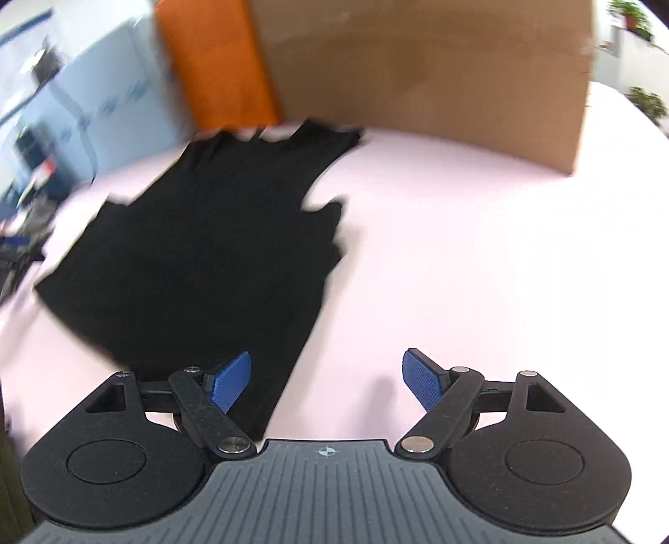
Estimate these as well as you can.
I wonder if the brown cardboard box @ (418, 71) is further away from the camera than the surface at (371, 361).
yes

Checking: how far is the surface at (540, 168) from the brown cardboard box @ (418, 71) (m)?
0.173

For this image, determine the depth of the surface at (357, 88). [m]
0.343

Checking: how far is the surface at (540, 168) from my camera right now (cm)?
27.4

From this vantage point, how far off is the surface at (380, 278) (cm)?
22.7

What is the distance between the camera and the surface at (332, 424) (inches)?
6.6

